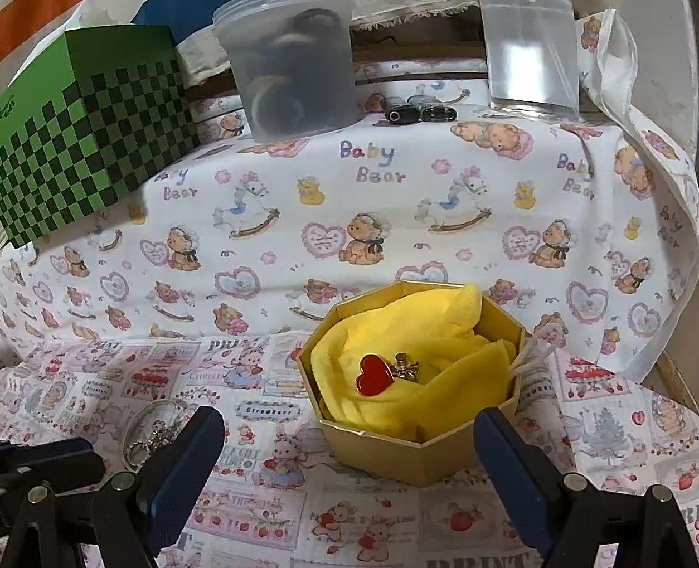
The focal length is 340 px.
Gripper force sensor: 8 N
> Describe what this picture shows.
A gripper faces an open gold box holding soft cloth and a heart charm, set on fabric printed with cartoon bears, with containers behind it.
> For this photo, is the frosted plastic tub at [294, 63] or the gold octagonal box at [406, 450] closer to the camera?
the gold octagonal box
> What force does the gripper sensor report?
8 N
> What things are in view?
Gold box, yellow cloth, heart charm, checkered box, plastic containers, printed fabric, gripper.
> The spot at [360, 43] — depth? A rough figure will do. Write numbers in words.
thirty centimetres
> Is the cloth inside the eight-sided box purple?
No, the cloth in that box is yellow.
